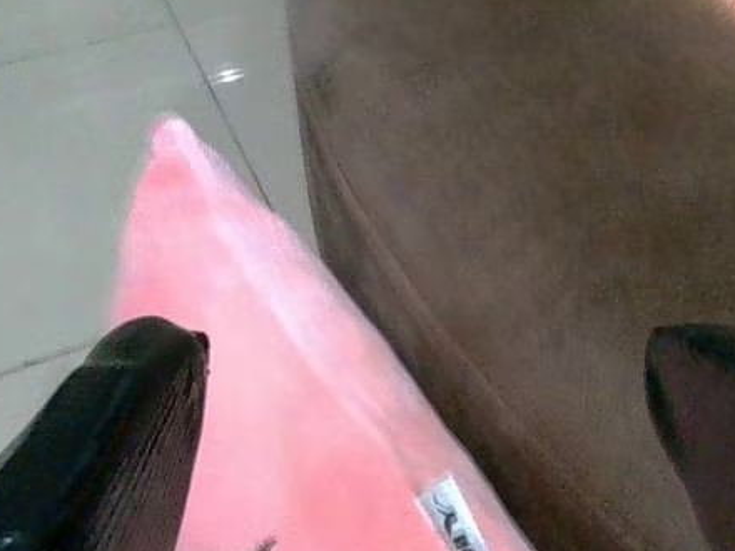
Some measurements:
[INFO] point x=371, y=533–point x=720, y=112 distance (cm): 17
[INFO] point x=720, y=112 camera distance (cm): 22
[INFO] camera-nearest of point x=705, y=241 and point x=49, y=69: point x=705, y=241
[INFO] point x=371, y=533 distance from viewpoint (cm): 19
